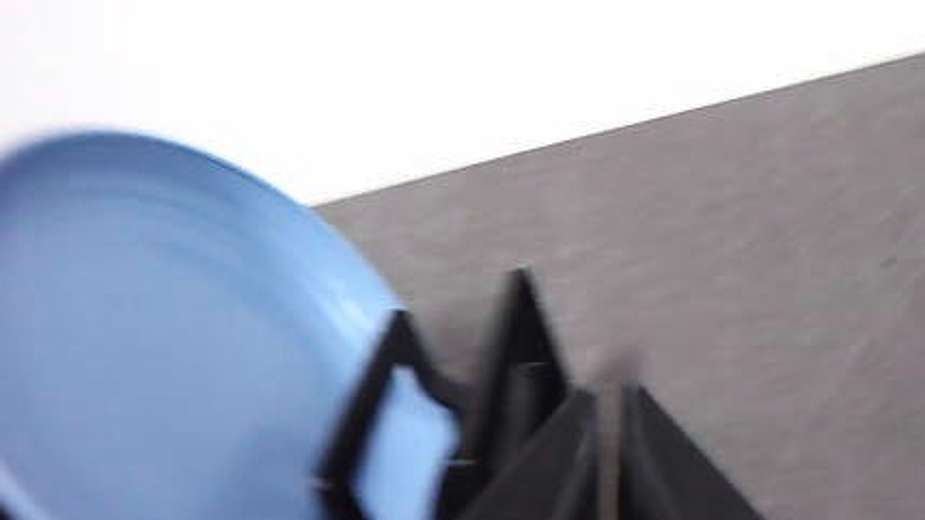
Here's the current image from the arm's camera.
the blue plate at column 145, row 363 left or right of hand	Left
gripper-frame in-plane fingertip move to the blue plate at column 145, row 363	Left: 0.162 m, then down: 0.110 m
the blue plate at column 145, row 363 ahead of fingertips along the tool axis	0.194 m
